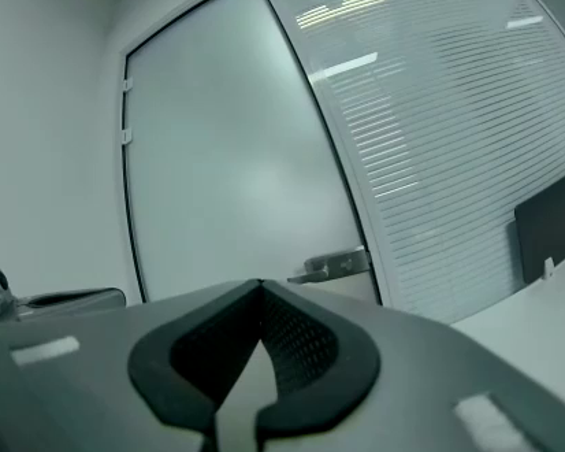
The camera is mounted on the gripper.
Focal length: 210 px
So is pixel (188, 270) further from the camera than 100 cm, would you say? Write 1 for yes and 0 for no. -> 0
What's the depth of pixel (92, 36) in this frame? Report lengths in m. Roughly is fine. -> about 0.66 m
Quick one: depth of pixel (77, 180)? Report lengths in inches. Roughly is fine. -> about 27 in
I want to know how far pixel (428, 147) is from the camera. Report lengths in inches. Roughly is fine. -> about 19 in
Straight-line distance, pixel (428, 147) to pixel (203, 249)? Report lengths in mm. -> about 758 mm
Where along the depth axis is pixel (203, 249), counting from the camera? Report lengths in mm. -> about 673 mm
